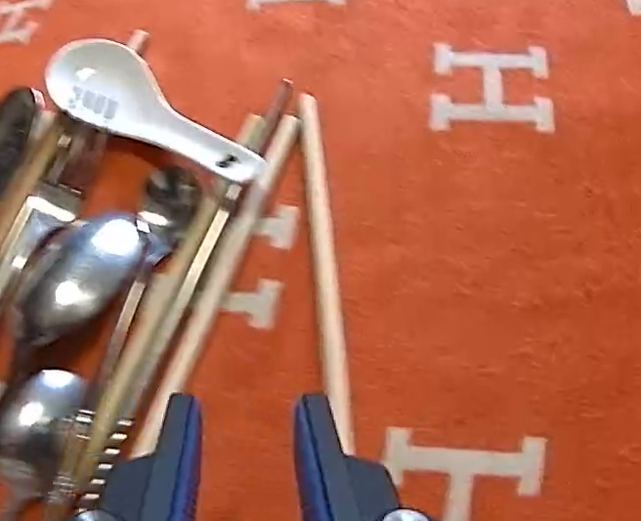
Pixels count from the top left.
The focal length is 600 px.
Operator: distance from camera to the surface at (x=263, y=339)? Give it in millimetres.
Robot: 183 mm
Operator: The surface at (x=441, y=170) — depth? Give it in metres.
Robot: 0.199 m
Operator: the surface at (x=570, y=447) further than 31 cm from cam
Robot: no
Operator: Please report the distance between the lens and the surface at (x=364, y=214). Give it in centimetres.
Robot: 19.7 cm
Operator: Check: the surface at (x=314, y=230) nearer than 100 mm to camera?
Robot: no
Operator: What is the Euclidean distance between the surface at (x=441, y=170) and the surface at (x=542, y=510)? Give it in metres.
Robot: 0.113 m
